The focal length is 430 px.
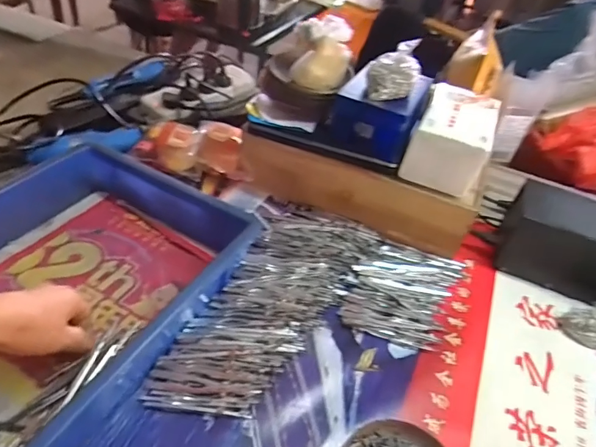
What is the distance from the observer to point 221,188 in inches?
26.24

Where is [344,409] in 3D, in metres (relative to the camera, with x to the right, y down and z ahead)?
(0.047, 0.187, 0.433)

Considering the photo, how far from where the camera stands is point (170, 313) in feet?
1.34

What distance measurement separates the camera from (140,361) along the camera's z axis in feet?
1.40

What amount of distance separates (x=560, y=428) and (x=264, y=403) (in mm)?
309

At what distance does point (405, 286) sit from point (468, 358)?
0.374 ft

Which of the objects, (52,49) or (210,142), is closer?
(210,142)

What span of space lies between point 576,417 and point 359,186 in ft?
1.18

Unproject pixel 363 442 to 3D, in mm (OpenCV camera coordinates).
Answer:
(60, 203, 398)

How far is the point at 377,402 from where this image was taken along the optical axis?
0.44 m

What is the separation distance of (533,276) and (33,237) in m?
0.66

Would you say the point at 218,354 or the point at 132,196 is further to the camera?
the point at 132,196

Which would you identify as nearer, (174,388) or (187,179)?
(174,388)

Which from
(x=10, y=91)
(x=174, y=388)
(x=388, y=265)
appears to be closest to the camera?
(x=174, y=388)

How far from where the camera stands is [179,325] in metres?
0.47

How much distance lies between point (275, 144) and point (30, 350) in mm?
393

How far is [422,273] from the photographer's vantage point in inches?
22.57

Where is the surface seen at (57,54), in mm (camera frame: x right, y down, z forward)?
(-548, -384, 977)

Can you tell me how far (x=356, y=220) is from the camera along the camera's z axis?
636mm

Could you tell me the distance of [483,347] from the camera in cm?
50.7

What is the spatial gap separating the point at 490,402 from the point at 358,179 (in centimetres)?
31.0

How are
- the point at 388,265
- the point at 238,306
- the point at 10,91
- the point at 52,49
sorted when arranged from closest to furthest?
the point at 238,306
the point at 388,265
the point at 10,91
the point at 52,49

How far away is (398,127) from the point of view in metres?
0.51
